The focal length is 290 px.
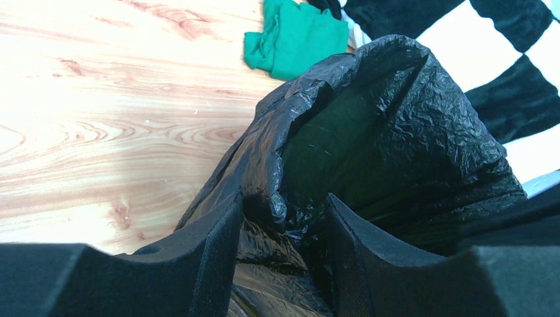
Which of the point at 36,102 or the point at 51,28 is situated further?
the point at 51,28

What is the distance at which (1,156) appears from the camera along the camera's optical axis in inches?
10.67

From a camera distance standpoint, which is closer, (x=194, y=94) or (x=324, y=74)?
(x=324, y=74)

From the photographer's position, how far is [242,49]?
46.2 cm

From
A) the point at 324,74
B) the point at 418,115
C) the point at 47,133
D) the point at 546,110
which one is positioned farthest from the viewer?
the point at 546,110

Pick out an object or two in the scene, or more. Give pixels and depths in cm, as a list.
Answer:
- green cloth (294, 36): 48.2 cm

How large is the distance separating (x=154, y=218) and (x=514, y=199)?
14.07 inches

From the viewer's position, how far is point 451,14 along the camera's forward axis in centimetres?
49.1

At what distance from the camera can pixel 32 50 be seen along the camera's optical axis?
1.013ft

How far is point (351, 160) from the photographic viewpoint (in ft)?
0.95

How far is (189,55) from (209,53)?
0.03 metres

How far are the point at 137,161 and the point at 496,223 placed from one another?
13.62 inches

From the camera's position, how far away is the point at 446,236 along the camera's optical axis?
259 millimetres

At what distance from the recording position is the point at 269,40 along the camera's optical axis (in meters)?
0.47

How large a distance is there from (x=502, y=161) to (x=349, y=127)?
132 millimetres

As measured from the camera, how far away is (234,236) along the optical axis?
0.12 meters

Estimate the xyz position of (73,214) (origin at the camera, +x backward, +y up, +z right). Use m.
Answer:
(-0.287, -0.054, -0.216)

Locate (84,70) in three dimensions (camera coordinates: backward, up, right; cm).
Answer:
(-33.0, 10.6, -23.6)
